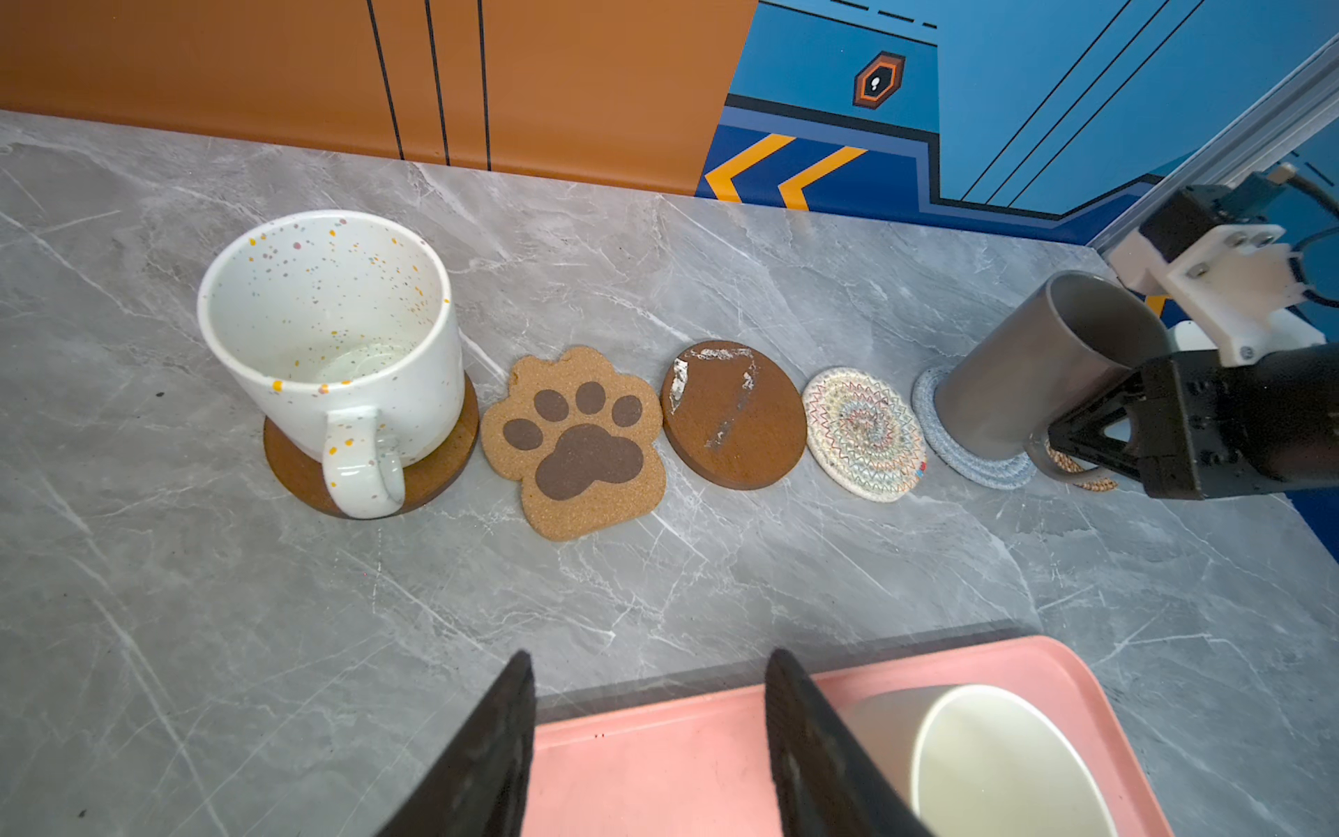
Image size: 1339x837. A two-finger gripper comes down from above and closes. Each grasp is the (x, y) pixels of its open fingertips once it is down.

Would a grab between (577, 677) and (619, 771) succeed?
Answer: Yes

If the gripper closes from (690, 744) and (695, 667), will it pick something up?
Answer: Yes

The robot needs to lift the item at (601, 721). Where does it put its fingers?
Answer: [[653, 677], [661, 747]]

